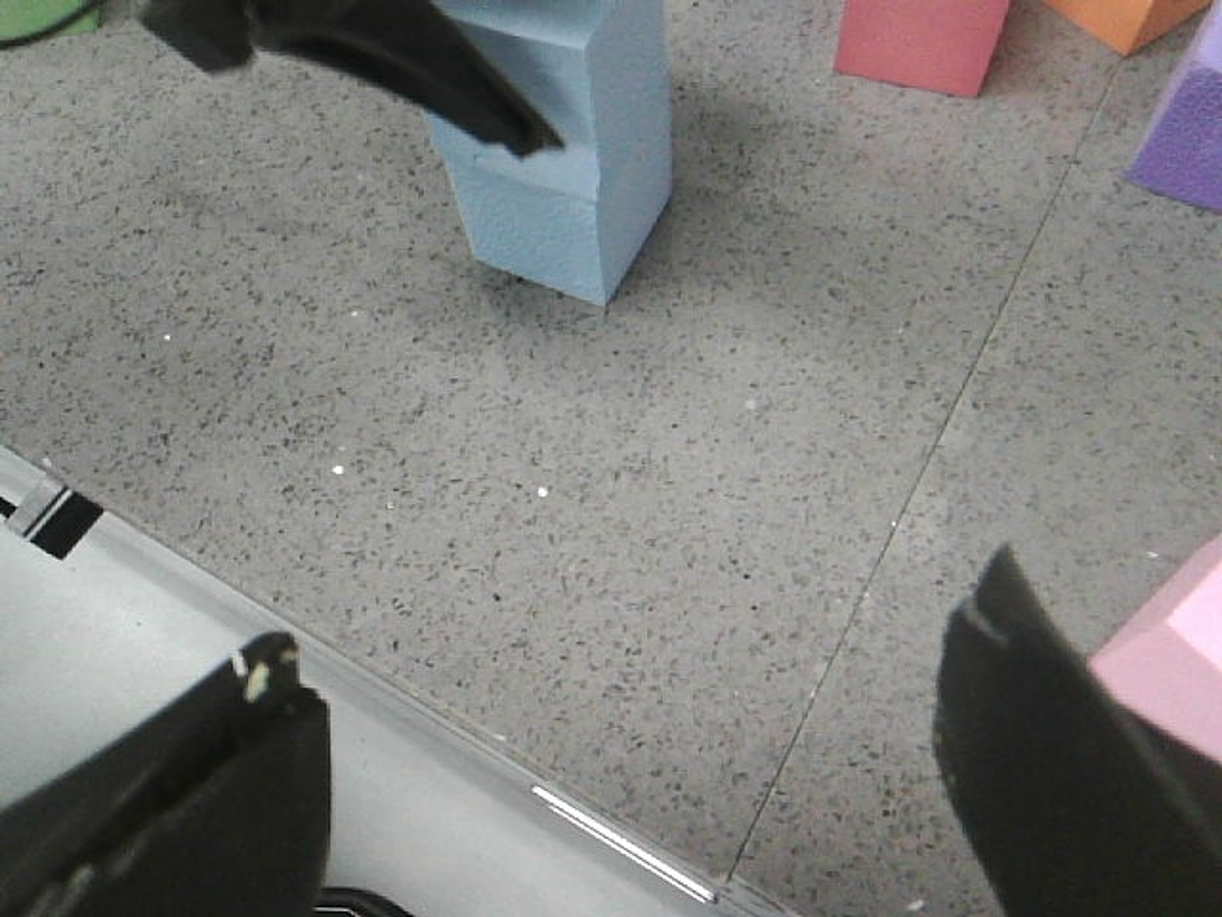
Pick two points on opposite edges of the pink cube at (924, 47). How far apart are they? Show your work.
Real size ≈ 6.0 cm
Edges: (839, 47), (995, 47)
Apparent size = 995 - 839 = 156 px
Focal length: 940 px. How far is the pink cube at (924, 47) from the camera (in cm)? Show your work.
Distance = focal length × real size / apparent size = 940 × 6.0 / 156 = 36.2 cm
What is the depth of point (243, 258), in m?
0.378
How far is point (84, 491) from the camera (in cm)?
33.4
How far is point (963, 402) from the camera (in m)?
0.326
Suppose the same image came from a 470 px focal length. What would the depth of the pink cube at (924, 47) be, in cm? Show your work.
Distance = focal length × real size / apparent size = 470 × 6.0 / 156 = 18.1 cm
